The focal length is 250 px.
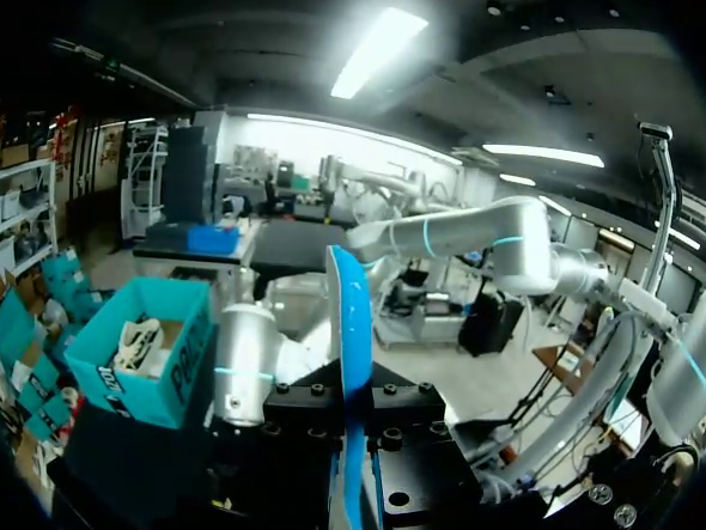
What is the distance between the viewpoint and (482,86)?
7.498ft

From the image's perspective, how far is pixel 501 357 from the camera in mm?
2129

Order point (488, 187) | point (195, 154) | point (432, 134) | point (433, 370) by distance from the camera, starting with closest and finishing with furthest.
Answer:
point (195, 154) < point (433, 370) < point (432, 134) < point (488, 187)

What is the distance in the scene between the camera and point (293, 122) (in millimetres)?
4147

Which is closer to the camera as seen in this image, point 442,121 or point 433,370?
point 433,370

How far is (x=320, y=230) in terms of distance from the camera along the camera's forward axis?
239.8 centimetres

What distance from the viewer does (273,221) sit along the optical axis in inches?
91.73

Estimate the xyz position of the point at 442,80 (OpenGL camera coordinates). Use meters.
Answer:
(1.178, 2.458, -2.548)

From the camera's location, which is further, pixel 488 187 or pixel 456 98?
pixel 488 187

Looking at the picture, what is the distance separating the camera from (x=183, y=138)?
137.1 centimetres

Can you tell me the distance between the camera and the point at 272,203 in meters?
3.45

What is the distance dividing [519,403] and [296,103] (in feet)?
16.69

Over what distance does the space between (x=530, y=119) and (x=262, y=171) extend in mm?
4545

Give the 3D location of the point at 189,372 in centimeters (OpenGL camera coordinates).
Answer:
(-39.4, -25.6, -47.6)

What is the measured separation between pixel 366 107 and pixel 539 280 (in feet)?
15.27

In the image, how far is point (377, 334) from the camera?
6.841 ft

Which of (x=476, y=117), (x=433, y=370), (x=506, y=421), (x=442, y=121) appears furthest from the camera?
(x=442, y=121)

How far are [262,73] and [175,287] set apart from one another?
4194mm

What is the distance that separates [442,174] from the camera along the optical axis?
4950 mm

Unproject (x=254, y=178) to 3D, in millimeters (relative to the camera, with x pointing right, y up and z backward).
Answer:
(-1737, 1530, -4049)

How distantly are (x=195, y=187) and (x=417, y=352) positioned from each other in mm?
2222

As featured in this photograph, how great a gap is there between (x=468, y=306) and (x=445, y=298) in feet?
0.89

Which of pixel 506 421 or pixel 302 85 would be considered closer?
pixel 506 421
